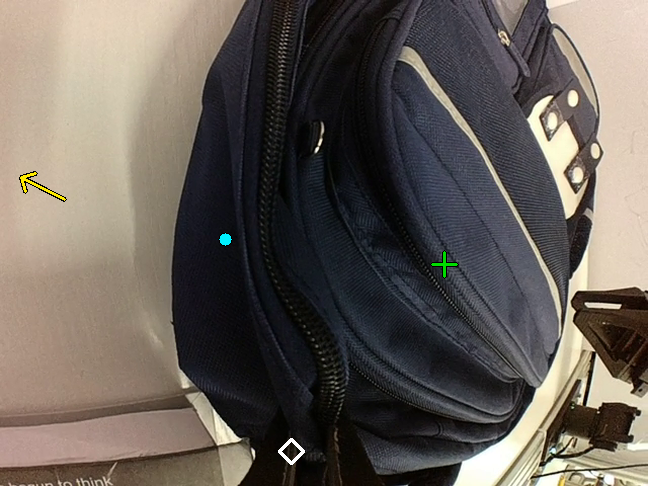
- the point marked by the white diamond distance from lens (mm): 68
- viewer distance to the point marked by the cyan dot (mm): 95
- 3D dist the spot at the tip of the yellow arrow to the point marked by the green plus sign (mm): 151
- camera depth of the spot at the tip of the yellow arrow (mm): 91
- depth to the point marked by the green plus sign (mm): 108
